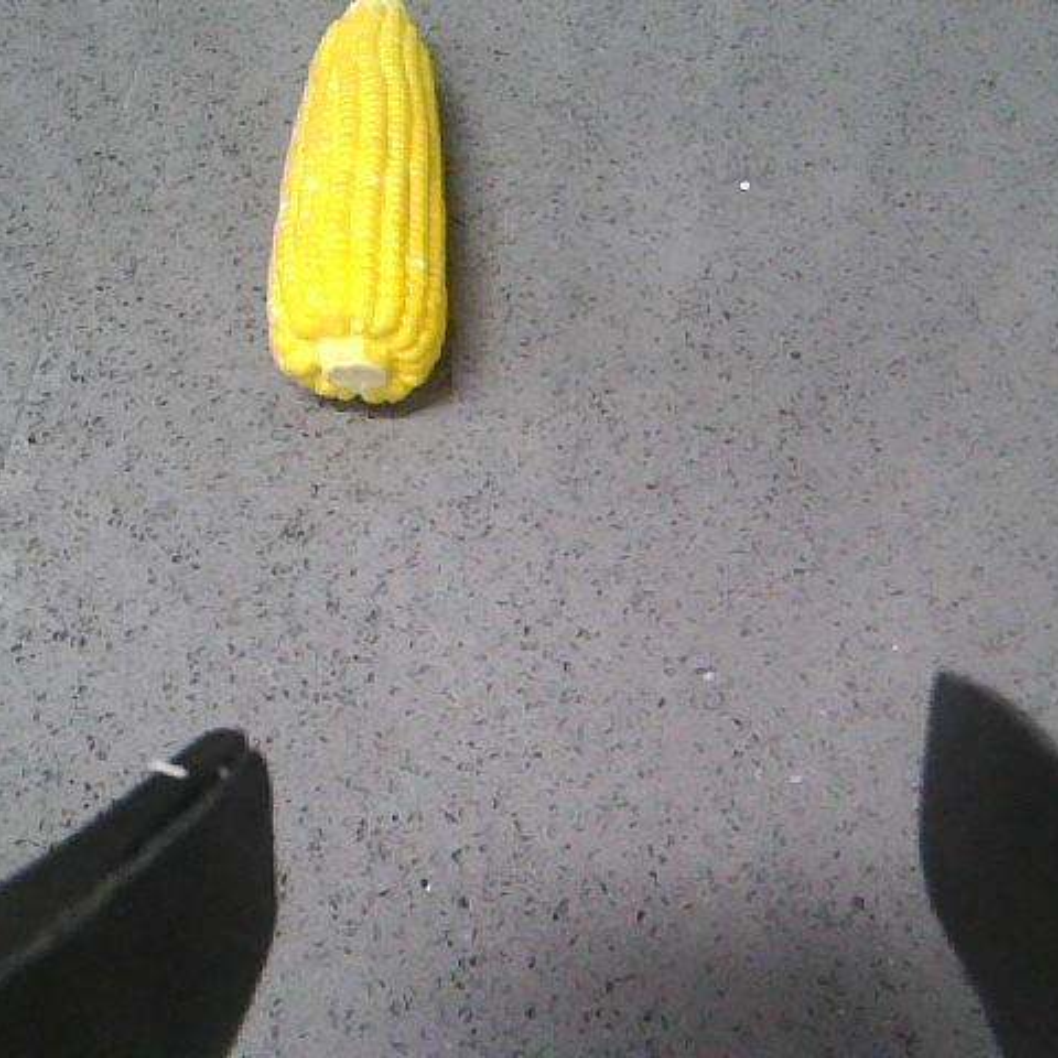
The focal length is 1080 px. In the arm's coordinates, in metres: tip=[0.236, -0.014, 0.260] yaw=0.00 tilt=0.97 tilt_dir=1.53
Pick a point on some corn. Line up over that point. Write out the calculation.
Corn: pixel (358, 298)
Where the gripper would land: (579, 1045)
Offset right in the picture ≈ -0.061 m
Offset up in the picture ≈ 0.179 m
Picture right, in the arm's axes = (cos(yaw), sin(yaw)) = (cos(0.00), sin(0.00)) = (1.000, 0.000)
Picture up, in the arm's axes = (-sin(yaw), cos(yaw)) = (0.000, 1.000)
Move = offset right × picture right + offset up × picture up = -0.061 × (1.000, 0.000) + 0.179 × (0.000, 1.000) = (-0.061, 0.179) m
Goal = tip + move = (0.236, -0.014) + (-0.061, 0.179) = (0.175, 0.165) m
Distance to move = √((-0.061)² + 0.179²) = 0.189 m
Already lined up (within 0.02 m)? 0.189 ≥ 0.02, so no
